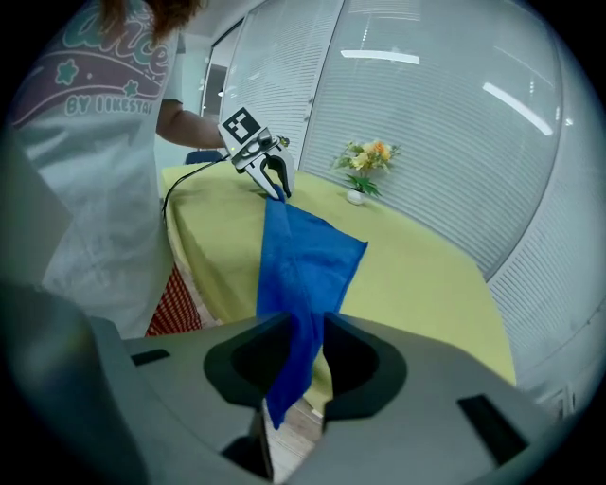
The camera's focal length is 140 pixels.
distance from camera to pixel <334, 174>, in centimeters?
63.2 centimeters
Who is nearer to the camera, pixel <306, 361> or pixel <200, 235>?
pixel <306, 361>
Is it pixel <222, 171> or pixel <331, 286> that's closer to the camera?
pixel <331, 286>
